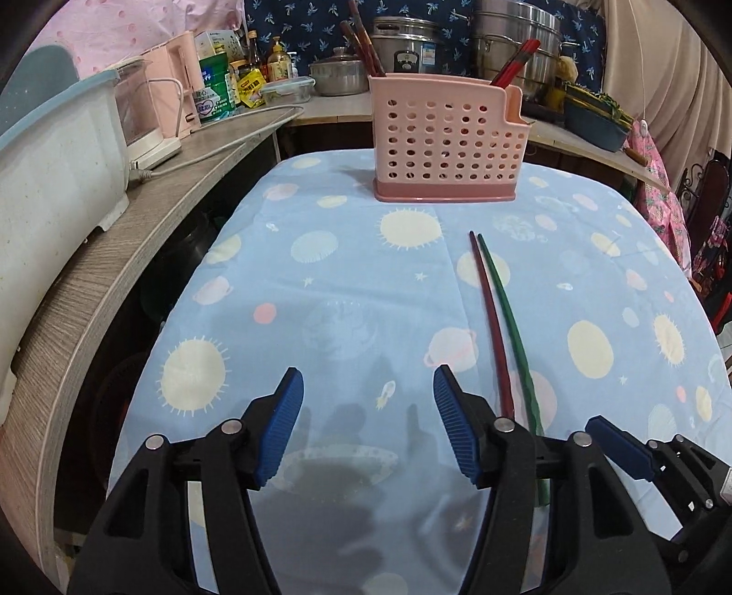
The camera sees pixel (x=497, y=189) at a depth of 30.4 centimetres.
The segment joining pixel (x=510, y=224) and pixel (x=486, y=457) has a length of 27.8 centimetres.
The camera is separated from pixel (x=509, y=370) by 17.1 centimetres.
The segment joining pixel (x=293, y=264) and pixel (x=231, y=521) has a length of 22.4 centimetres.
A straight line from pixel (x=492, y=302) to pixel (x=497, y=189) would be 18.1 centimetres long.
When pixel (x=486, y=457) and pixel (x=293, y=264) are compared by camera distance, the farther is pixel (x=293, y=264).
